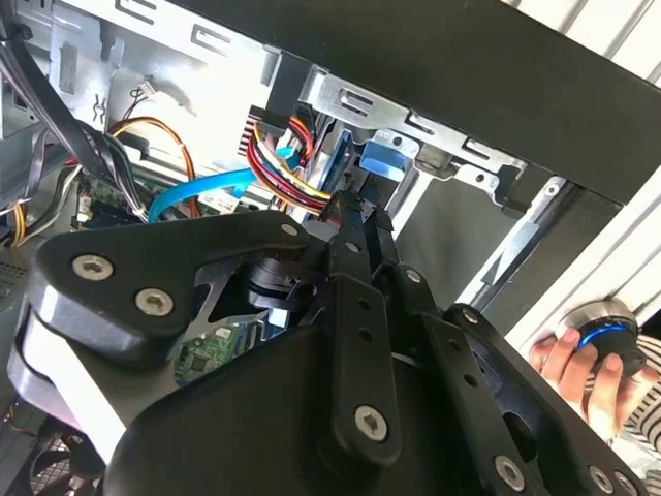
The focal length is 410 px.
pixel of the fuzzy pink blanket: fuzzy pink blanket not found
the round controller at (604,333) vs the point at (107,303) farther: the round controller at (604,333)
